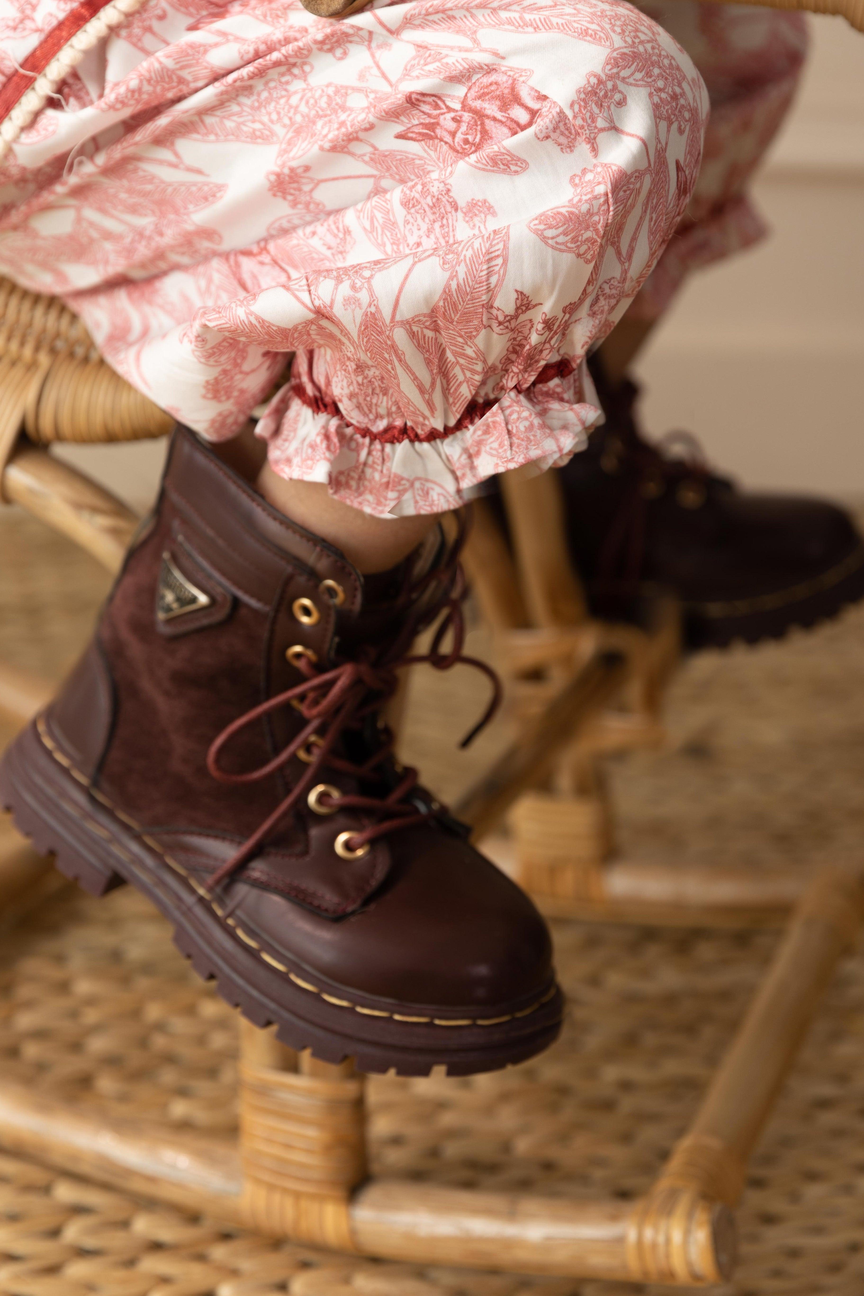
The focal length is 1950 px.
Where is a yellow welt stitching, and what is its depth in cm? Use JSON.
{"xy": [231, 922], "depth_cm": 56.9}
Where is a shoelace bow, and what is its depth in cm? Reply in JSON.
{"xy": [350, 712], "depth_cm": 56.6}
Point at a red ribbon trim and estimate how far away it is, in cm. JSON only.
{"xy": [432, 433], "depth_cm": 50.6}
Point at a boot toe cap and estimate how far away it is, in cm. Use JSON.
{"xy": [421, 932], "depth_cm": 55.3}
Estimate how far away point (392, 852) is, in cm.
56.8
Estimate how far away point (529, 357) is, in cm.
48.9
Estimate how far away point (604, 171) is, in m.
0.473
